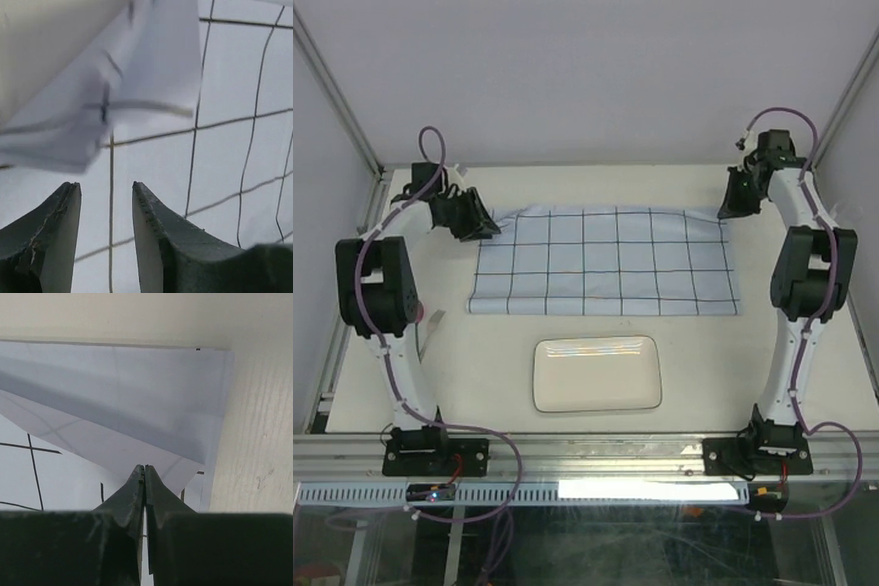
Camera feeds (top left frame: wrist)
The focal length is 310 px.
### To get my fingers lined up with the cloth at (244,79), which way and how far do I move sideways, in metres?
right: 0.122

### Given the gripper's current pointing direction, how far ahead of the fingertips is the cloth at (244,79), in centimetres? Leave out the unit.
14.1

